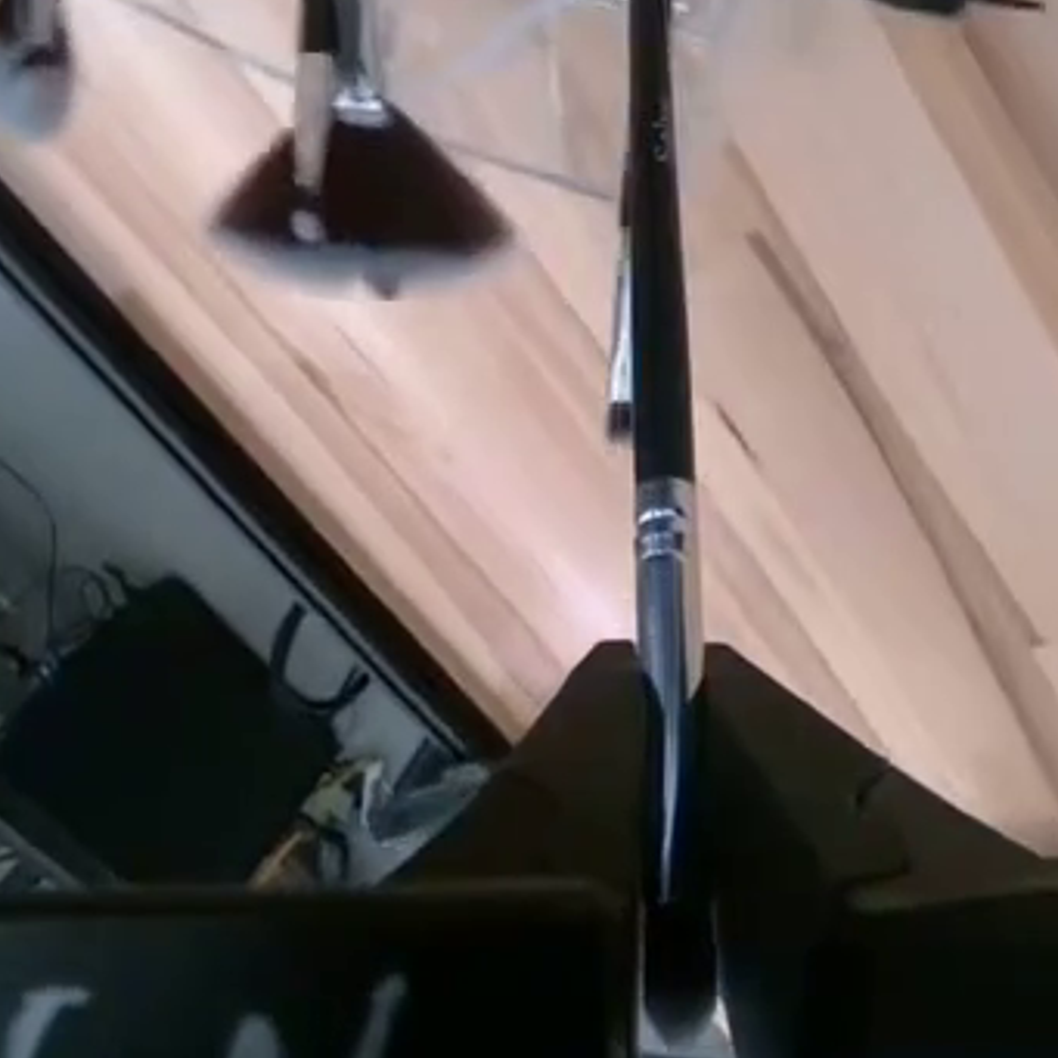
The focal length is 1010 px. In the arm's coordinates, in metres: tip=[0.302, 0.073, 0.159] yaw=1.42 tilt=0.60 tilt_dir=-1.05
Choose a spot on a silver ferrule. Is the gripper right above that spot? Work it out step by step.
Silver ferrule: at (656, 622)
Where the gripper would land: (982, 169)
Error right in the image ≈ 0.000 m
Error up in the image ≈ 0.017 m (measured in the arm's xy plane; from this camera angle, the point appears below the landing spot)
Image right, in the arm's axes = (cos(yaw), sin(yaw)) = (cos(1.42), sin(1.42)) = (0.150, 0.989)
Image up, in the arm's axes = (-sin(yaw), cos(yaw)) = (-0.989, 0.150)
Move = error right × image right + error up × image up = 0.000 × (0.150, 0.989) + 0.017 × (-0.989, 0.150) = (-0.017, 0.003) m
Target = tip + move = (0.302, 0.073) + (-0.017, 0.003) = (0.285, 0.076) m
Length of the move = √((-0.017)² + 0.003²) = 0.017 m
Lined up (within 0.02 m)? 0.017 < 0.02, so yes
